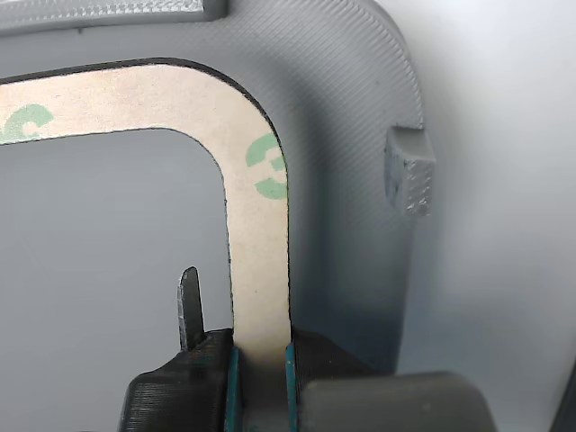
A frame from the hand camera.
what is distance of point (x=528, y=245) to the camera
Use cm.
20.3

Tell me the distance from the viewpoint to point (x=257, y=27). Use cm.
12.6

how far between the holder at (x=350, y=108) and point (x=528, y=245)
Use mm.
103

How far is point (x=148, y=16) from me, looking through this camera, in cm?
10.9

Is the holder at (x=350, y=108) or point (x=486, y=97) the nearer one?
holder at (x=350, y=108)

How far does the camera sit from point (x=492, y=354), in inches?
8.8

